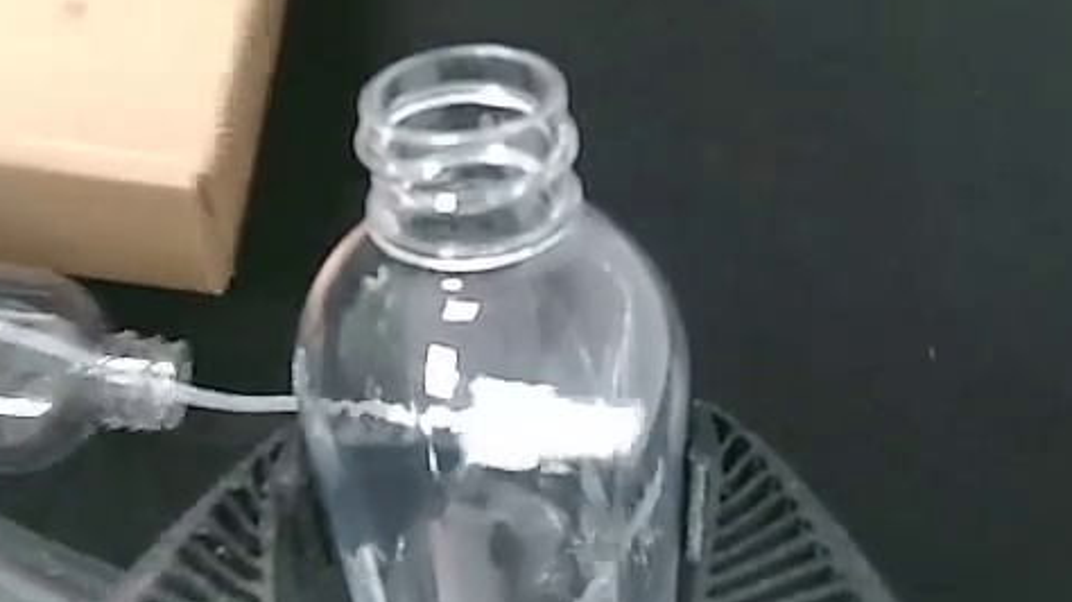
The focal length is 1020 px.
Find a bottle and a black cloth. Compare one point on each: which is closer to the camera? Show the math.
Bottle: at (489, 370), depth: about 11.0 cm
Black cloth: at (896, 41), depth: about 30.4 cm
Comparison: 11.0 < 30.4
Closer to the camera: bottle
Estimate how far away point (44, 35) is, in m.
0.27
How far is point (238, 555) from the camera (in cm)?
10.9
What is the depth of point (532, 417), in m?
0.11
